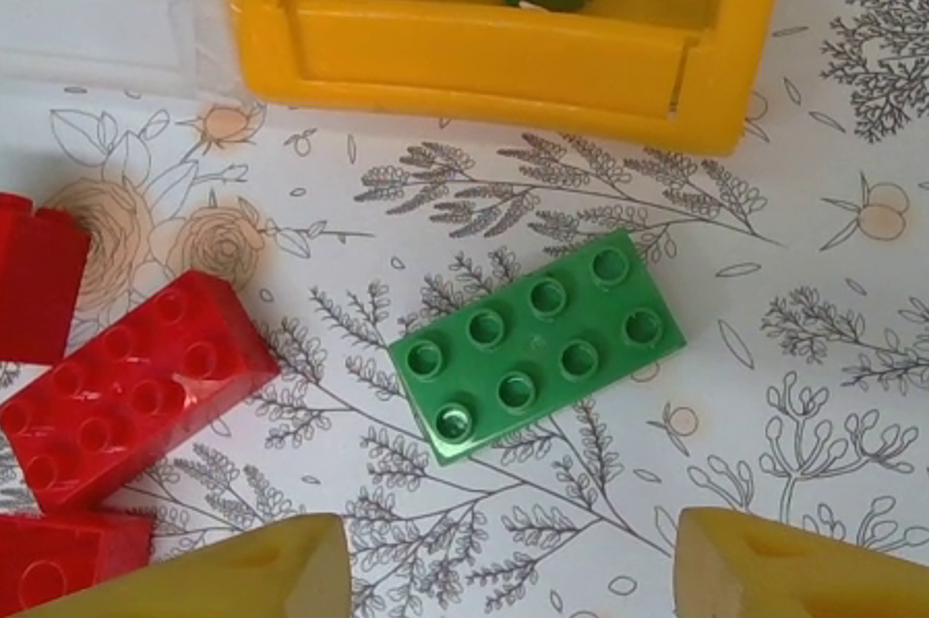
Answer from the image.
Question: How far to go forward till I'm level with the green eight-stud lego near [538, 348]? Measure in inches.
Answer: 3.5 in

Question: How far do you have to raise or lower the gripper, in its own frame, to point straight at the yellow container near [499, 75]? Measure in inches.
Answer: 1.1 in up

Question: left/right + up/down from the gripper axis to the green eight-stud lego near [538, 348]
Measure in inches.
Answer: 0.3 in to the right and 1.2 in down

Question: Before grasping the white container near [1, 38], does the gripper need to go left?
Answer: yep

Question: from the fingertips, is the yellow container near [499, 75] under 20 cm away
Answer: yep

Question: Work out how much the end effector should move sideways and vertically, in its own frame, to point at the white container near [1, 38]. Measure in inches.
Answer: 5.1 in to the left and 1.2 in up

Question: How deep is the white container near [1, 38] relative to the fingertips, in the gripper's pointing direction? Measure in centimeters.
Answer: 14.2 cm

